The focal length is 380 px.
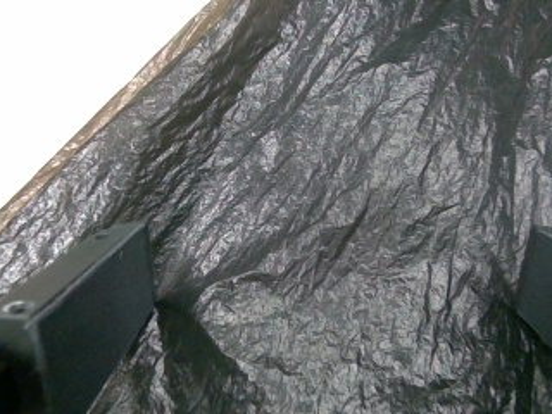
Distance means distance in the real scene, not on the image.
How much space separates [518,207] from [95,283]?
0.117m

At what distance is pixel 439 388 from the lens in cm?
9.3

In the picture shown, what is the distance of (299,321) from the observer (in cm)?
11.1

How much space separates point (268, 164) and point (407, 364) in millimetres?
75

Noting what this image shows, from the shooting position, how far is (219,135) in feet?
0.432

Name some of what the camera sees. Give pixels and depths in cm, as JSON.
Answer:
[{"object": "bag", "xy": [345, 192], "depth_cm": 12.3}]

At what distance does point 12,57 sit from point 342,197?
0.451 feet

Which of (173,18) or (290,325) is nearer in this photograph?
(290,325)

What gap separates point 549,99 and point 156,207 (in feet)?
0.459

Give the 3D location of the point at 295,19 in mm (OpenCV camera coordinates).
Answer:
(8, -73, 145)

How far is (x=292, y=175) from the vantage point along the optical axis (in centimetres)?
12.7

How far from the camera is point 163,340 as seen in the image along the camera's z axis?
0.094 metres

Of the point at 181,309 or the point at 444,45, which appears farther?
the point at 444,45

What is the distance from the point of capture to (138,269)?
84 mm

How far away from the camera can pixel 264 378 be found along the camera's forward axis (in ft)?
0.339

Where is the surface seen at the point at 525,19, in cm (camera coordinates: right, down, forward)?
(9.9, -7.4, 14.2)

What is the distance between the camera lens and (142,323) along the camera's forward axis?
88 millimetres

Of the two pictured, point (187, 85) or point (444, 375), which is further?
point (187, 85)
